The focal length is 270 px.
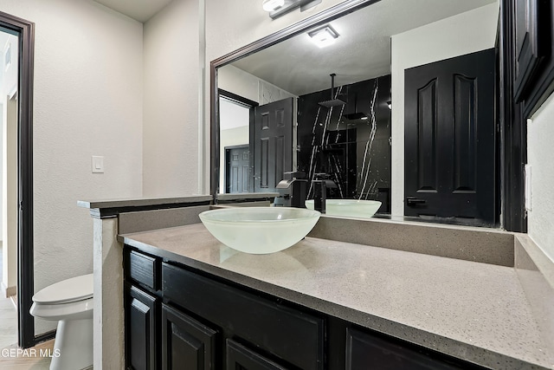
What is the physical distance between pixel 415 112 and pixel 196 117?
1383 mm

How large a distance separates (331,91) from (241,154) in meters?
0.66

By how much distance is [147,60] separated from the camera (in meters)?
2.30

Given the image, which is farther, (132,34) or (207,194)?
(132,34)

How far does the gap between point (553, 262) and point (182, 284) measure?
0.94m

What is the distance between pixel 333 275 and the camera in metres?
0.70

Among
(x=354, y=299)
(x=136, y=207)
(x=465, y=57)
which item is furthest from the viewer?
(x=136, y=207)

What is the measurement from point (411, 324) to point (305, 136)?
0.97 m

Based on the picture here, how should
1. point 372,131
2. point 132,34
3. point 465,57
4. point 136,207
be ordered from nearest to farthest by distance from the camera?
point 465,57, point 372,131, point 136,207, point 132,34

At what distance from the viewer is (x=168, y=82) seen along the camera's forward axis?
2088 millimetres

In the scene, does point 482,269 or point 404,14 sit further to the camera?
point 404,14

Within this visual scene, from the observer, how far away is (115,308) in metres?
1.22

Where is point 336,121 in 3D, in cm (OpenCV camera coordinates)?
(26, -28, 119)

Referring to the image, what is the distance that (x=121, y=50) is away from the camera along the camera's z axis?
87.4 inches

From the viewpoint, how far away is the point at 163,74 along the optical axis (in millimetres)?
2141

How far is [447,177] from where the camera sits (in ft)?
3.03

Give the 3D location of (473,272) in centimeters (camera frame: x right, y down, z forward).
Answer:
(52, 23, 72)

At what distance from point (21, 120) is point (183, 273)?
174cm

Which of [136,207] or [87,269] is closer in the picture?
[136,207]

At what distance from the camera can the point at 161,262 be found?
1.02m

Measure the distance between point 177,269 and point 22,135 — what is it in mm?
1656

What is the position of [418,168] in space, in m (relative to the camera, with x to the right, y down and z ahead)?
(0.51, -0.06, 0.99)

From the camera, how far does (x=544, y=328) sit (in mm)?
413
